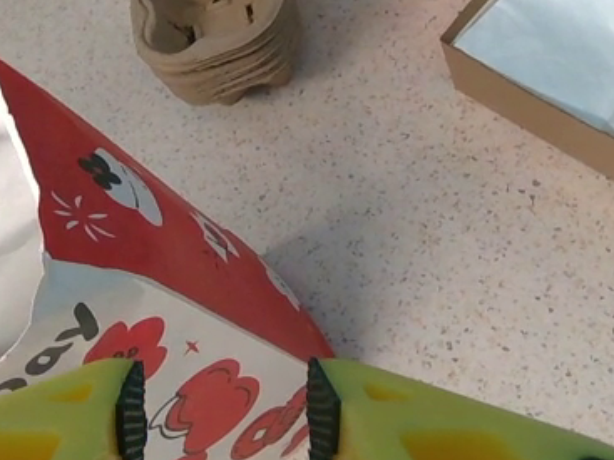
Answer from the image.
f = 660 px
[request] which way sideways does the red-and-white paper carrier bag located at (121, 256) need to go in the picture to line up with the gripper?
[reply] right
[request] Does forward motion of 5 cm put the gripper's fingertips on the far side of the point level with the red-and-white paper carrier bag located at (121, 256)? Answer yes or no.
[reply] no
